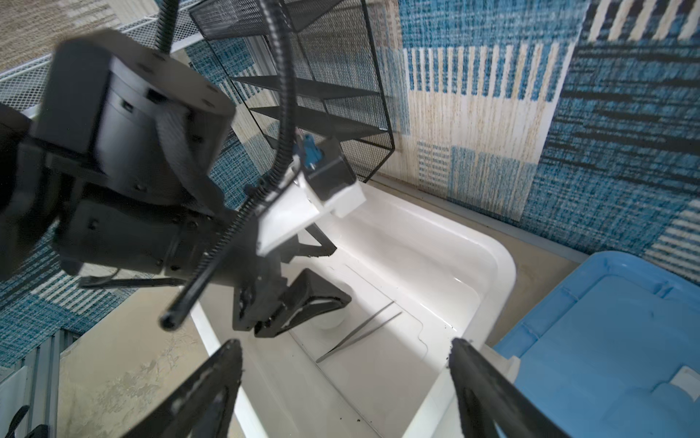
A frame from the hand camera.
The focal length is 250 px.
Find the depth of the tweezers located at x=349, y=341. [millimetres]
Approximately 364 millimetres.

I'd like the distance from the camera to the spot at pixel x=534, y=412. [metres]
Roughly 0.061 metres.

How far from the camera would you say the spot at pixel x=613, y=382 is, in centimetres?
25.9 centimetres or so.

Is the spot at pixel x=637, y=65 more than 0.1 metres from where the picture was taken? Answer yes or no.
Yes.

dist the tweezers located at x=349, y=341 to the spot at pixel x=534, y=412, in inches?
Somewhere around 13.0 inches.

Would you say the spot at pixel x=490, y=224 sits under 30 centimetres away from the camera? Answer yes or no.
No.

